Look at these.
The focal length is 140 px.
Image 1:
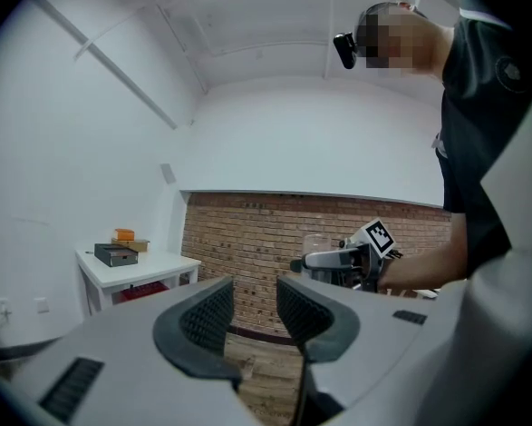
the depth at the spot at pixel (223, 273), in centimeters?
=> 121.4
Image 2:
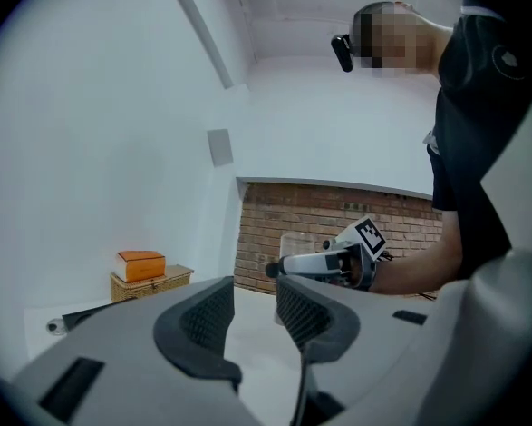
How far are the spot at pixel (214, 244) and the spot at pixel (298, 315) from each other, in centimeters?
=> 73.2
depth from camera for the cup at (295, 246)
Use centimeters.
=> 21.7
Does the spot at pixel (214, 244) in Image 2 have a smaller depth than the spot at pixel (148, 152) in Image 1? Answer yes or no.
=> Yes
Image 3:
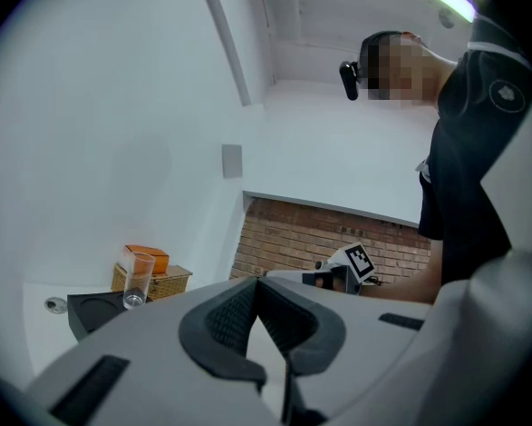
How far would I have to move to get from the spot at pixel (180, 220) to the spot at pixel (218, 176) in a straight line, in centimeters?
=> 39.8
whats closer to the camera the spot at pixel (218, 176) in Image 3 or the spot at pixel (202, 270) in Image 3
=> spot at pixel (202, 270) in Image 3
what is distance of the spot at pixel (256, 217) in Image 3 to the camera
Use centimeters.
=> 100.9
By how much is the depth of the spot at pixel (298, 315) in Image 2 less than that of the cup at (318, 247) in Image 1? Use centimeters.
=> 16.9
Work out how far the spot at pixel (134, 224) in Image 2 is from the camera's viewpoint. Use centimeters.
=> 36.2
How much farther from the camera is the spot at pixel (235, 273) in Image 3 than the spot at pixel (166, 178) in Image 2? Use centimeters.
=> 40.8
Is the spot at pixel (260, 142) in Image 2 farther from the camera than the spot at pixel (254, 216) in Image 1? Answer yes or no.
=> No
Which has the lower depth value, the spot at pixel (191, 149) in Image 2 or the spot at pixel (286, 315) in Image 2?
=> spot at pixel (286, 315) in Image 2
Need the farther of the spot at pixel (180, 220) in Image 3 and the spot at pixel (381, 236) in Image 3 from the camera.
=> spot at pixel (381, 236) in Image 3
